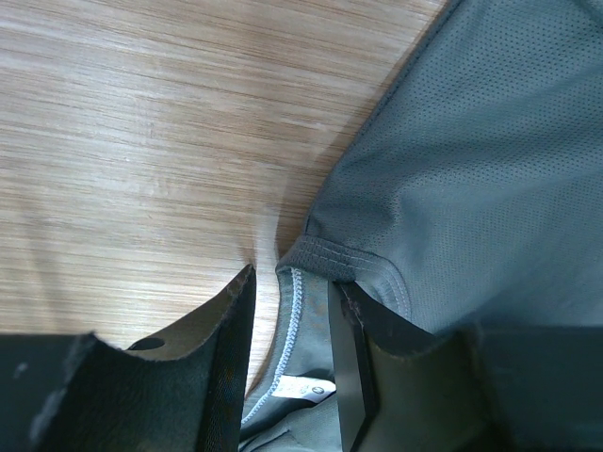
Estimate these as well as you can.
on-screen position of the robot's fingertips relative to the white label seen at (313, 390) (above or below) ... above
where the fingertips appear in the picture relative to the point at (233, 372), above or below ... above
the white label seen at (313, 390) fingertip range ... 0.09 metres
